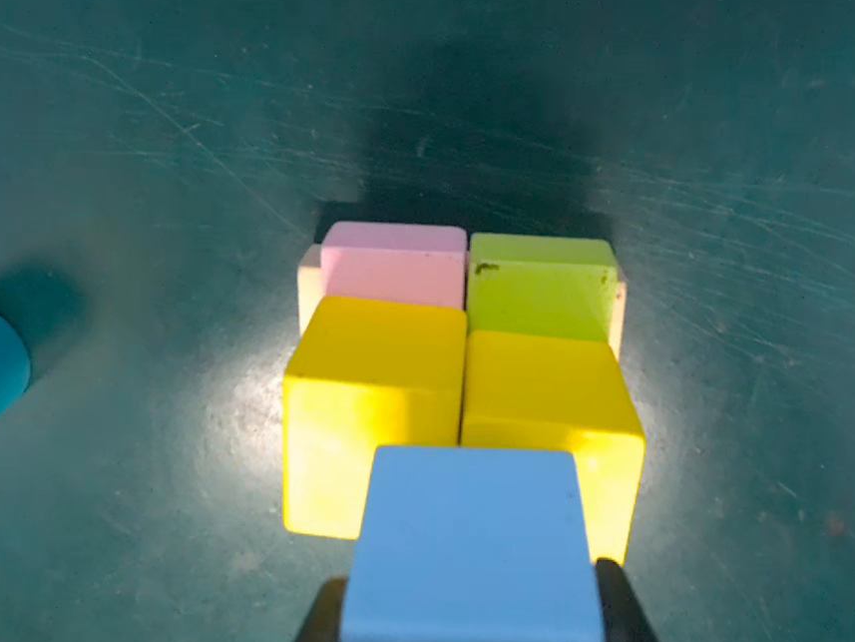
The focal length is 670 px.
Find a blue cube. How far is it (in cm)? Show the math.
Position in the image: (473, 615)
Edges: (343, 617), (603, 630)
Span in the image = √((603 - 343)² + (630 - 617)²) = 260 px
Actual span ≈ 2.8 cm
Depth = focal length · actual span / span in the image = 670 · 2.8 / 260 = 7.2 cm
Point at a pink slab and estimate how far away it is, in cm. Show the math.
Position in the image: (387, 262)
Edges: (321, 258), (465, 268)
Span in the image = √((465 - 321)² + (268 - 258)²) = 144 px
Actual span ≈ 2.9 cm
Depth = focal length · actual span / span in the image = 670 · 2.9 / 144 = 13.5 cm
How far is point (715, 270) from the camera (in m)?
0.16
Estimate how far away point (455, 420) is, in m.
0.11
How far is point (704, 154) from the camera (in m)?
0.15
